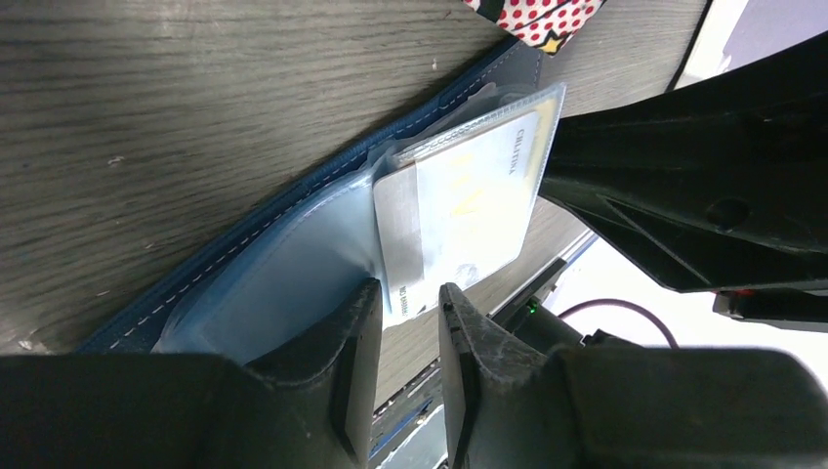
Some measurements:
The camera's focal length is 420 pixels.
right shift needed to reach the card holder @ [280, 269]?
no

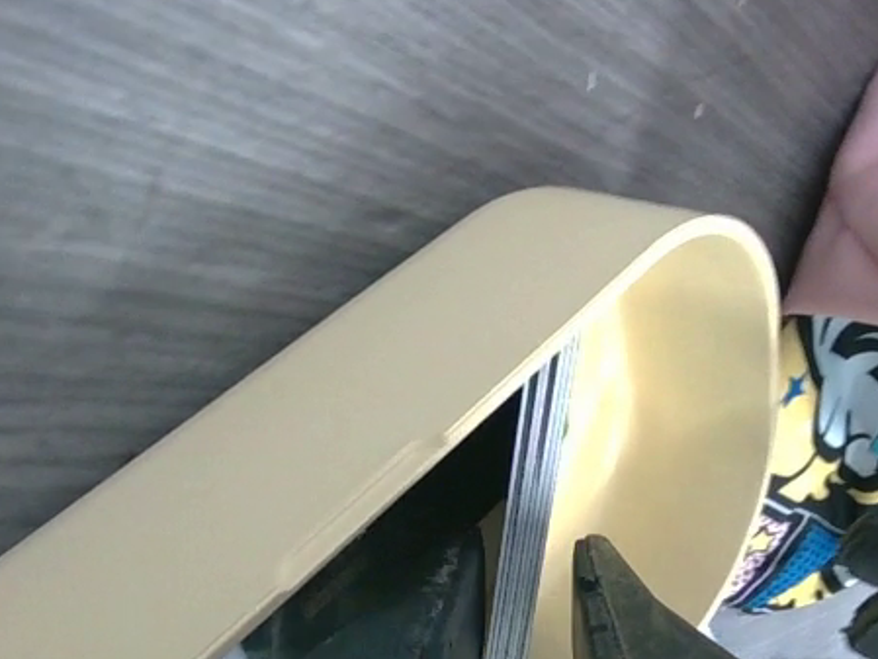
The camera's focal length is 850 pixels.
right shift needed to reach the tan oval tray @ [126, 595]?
no

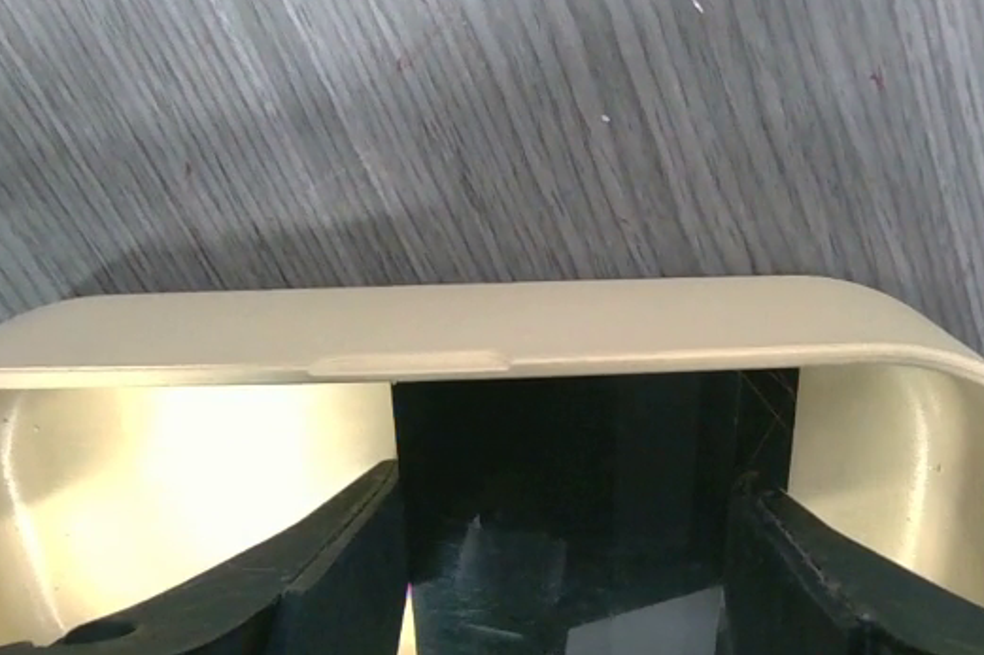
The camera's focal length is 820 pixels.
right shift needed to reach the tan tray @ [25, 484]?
no

